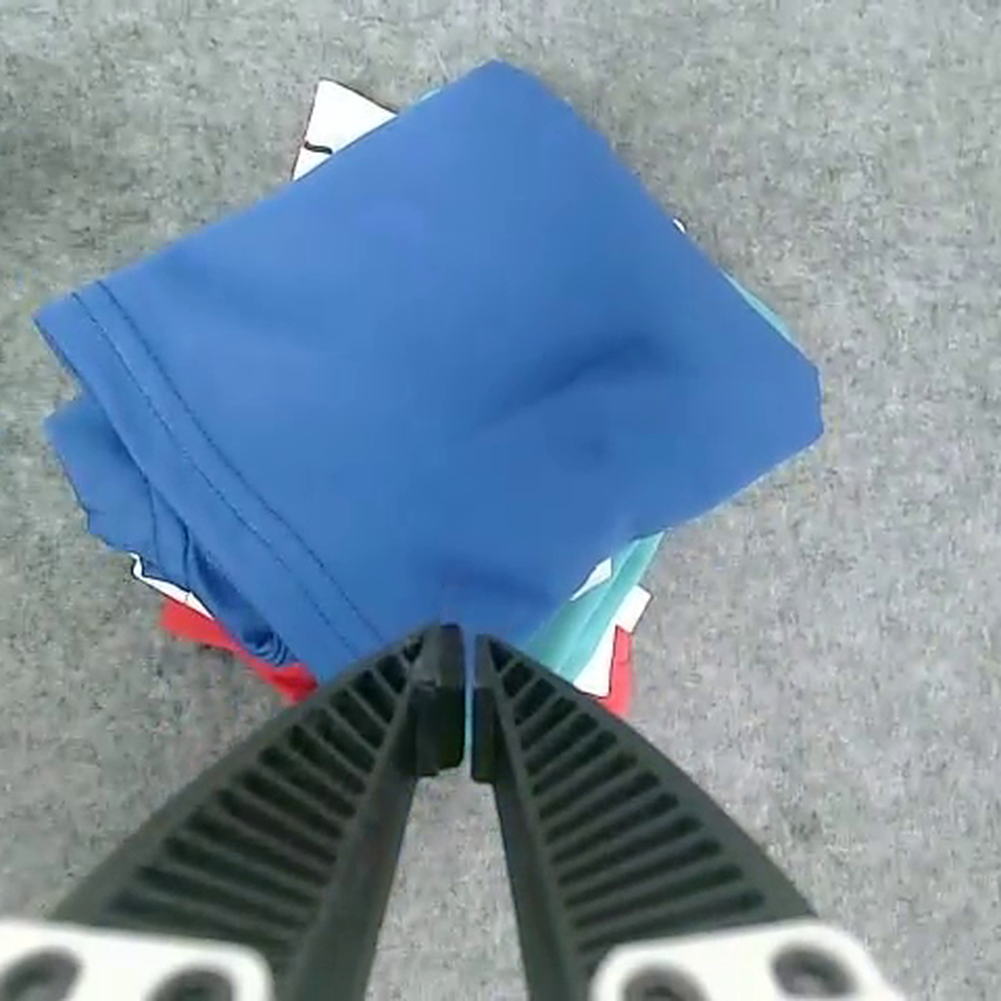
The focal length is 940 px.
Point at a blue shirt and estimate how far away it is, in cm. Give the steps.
Pixel: (447, 399)
Endpoints: (134, 558), (697, 248)
Size in the image = √((697 - 134)² + (558 - 248)²) = 643 px
Real size ≈ 17.2 cm
Distance from the camera = focal length × real size / size in the image = 940 × 17.2 / 643 = 25.1 cm
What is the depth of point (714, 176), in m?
0.361
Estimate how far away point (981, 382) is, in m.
0.393
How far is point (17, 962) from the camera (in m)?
0.070
